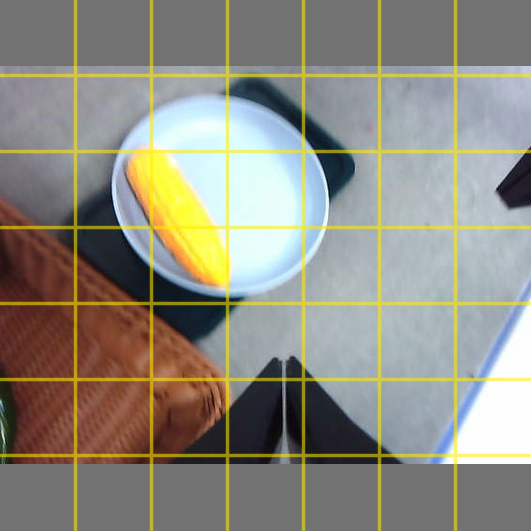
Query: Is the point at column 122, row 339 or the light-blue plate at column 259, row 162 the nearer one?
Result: The point at column 122, row 339
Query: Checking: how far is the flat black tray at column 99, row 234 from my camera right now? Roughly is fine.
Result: Approximately 40 cm
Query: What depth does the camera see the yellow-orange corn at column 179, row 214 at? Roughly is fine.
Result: Approximately 38 cm
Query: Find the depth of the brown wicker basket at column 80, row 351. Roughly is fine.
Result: Approximately 36 cm
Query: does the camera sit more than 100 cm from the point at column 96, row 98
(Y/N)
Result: N
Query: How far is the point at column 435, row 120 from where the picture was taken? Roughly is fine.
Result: Approximately 53 cm
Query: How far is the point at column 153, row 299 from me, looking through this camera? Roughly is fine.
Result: Approximately 39 cm
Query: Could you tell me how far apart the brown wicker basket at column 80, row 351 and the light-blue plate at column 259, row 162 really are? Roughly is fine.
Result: Approximately 25 cm
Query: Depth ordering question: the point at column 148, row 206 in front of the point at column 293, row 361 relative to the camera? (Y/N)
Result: N
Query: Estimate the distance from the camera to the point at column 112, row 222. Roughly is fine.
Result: Approximately 40 cm
